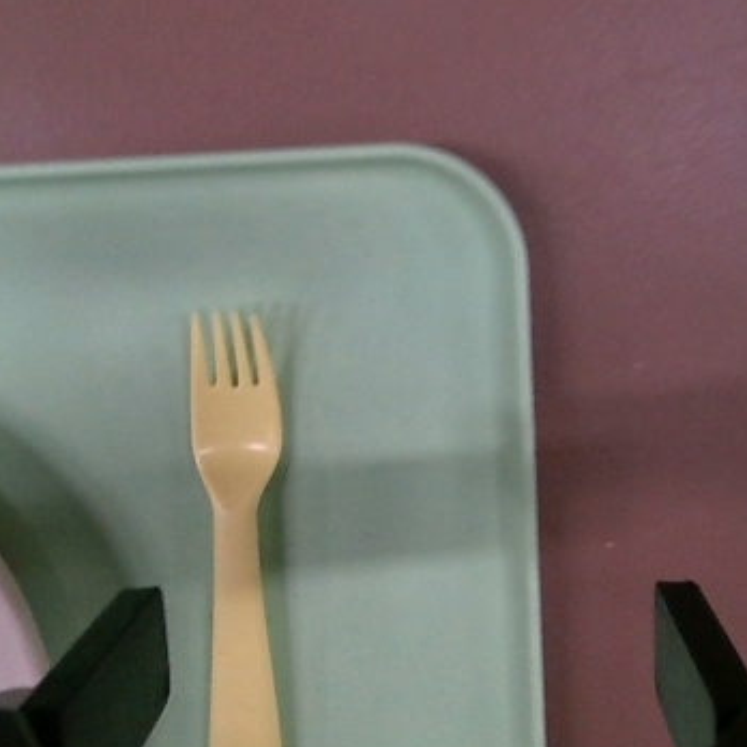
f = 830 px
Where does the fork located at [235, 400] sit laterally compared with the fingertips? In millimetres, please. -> Left: 53 millimetres.
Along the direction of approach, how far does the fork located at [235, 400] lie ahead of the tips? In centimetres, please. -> 7.1 centimetres.
